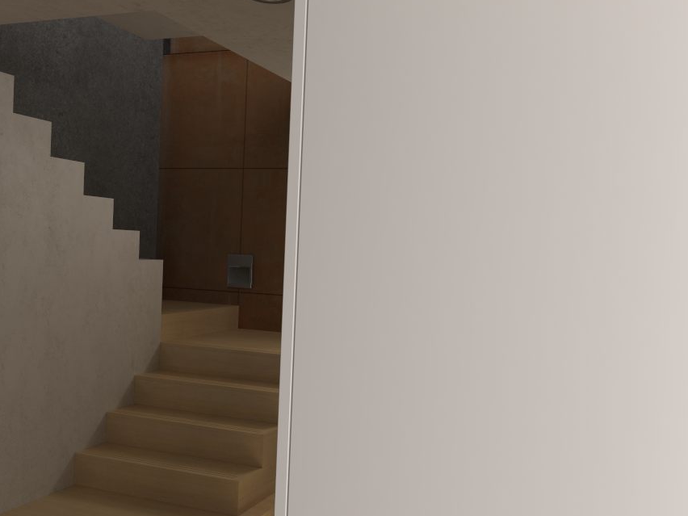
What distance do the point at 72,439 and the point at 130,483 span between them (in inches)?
16.9

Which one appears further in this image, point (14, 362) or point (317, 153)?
point (14, 362)

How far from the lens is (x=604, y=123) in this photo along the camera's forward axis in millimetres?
879

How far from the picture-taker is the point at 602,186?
34.6 inches

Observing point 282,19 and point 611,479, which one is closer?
point 611,479

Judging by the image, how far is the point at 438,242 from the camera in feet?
3.14

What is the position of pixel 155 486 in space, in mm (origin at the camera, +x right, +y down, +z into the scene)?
(-1005, 1218, 3832)

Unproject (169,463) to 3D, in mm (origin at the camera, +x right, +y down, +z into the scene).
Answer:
(-941, 1115, 3891)

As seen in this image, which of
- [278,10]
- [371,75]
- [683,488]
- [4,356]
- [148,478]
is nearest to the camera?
[683,488]

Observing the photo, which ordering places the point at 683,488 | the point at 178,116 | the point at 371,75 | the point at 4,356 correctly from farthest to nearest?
the point at 178,116, the point at 4,356, the point at 371,75, the point at 683,488

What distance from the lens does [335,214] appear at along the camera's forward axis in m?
1.01

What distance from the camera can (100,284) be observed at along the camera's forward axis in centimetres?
417

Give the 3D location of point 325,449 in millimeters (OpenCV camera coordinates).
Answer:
(-26, 272, 1018)

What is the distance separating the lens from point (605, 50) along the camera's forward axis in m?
0.88

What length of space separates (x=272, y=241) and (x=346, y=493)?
4589 mm

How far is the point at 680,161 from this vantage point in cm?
85

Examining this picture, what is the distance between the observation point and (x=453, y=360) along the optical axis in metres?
0.95

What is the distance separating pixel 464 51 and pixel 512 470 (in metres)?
0.55

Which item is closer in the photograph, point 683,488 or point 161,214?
point 683,488

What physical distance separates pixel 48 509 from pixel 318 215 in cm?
330

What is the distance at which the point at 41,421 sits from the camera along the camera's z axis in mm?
3799

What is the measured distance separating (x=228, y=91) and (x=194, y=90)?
12.4 inches

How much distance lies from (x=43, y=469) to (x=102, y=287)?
103cm
